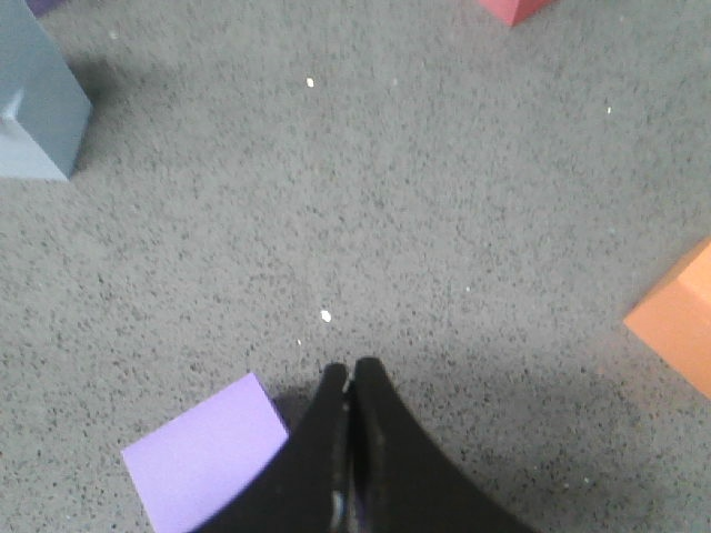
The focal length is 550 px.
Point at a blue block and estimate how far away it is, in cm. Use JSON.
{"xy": [46, 108], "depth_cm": 32.3}
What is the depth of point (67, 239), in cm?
33.2
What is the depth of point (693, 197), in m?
0.35
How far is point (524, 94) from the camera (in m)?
0.38
